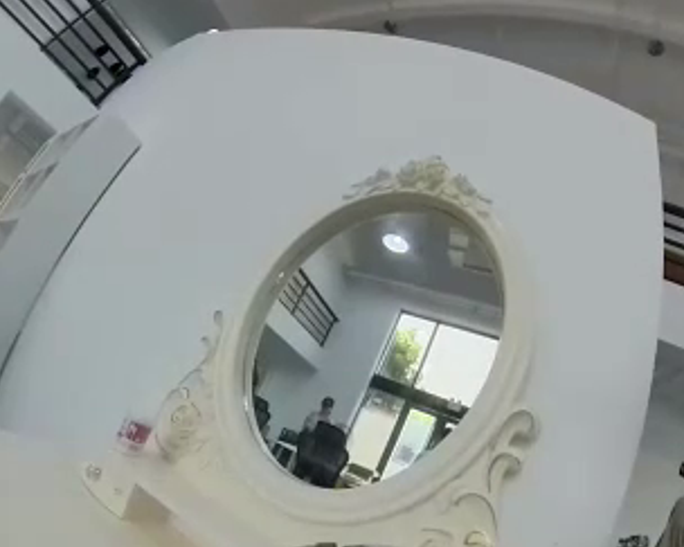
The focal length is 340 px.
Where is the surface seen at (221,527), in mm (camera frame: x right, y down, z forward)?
(-179, 352, 375)

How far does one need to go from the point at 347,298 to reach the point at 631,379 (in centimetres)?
52.7

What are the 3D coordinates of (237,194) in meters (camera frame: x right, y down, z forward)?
(-0.310, -0.245, 1.039)

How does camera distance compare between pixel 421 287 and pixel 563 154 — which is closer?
pixel 421 287

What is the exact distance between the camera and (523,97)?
91.0 cm

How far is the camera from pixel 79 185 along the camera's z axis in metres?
1.488

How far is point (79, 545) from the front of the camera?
279 mm

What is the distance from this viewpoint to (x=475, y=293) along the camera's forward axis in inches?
23.05

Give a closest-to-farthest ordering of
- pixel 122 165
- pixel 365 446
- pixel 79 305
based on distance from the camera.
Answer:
pixel 365 446 < pixel 79 305 < pixel 122 165

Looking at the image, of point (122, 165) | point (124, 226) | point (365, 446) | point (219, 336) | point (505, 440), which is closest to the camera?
point (505, 440)

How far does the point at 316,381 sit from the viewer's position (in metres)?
0.598

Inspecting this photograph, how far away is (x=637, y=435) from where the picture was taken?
0.373m

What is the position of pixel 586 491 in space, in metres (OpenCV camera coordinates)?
(0.359, 0.285, 0.351)

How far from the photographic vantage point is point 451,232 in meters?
0.681

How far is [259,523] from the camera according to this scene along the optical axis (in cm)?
42.8

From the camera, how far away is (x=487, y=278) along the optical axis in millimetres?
595

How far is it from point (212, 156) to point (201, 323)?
75.9 centimetres

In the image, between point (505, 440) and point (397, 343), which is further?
point (397, 343)

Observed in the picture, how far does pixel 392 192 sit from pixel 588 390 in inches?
20.73

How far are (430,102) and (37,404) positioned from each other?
1.627 metres

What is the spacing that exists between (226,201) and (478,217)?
0.736 m

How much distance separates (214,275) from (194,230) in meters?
0.245
